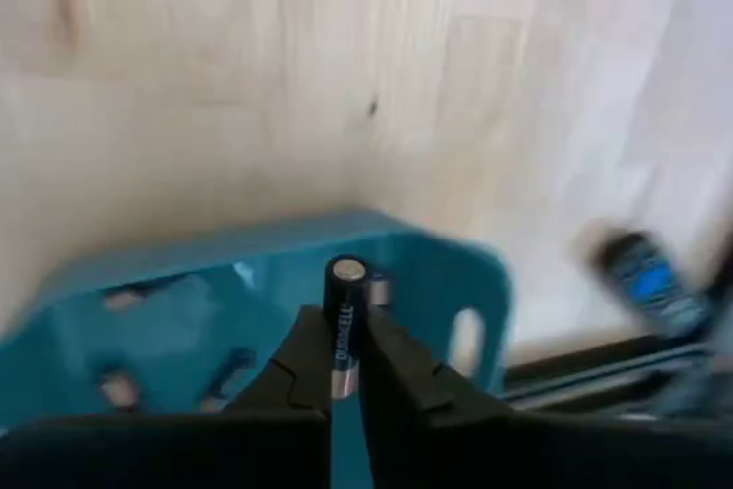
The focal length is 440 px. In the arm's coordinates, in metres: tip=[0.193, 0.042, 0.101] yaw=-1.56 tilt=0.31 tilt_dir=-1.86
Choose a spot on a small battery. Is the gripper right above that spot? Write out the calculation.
Small battery: at (348, 272)
Spot straight below the gripper: (257, 184)
Error right in the picture ≈ -0.004 m
Error up in the picture ≈ 0.018 m, after correcting for the viewing angle (in raw pixels, the point is below the landing spot)
Picture right, in the arm's axes = (cos(yaw), sin(yaw)) = (cos(-1.56), sin(-1.56)) = (0.011, -1.000)
Picture up, in the arm's axes = (-sin(yaw), cos(yaw)) = (1.000, 0.011)
Move = error right · picture right + error up · picture up = -0.004 · (0.011, -1.000) + 0.018 · (1.000, 0.011) = (0.018, 0.004) m
Target = tip + move = (0.193, 0.042) + (0.018, 0.004) = (0.211, 0.046) m
Length of the move = √(0.018² + 0.004²) = 0.018 m
Lined up (within 0.02 m)? 0.018 < 0.02, so yes
